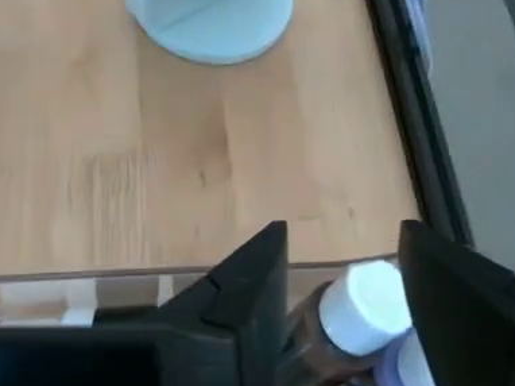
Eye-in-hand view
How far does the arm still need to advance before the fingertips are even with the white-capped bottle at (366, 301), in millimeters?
Around 27 millimeters to go.
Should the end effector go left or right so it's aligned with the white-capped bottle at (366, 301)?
Right for the white-capped bottle at (366, 301).
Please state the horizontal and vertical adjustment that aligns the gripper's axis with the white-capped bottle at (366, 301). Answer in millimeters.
Go 12 millimeters to the right and 40 millimeters down.
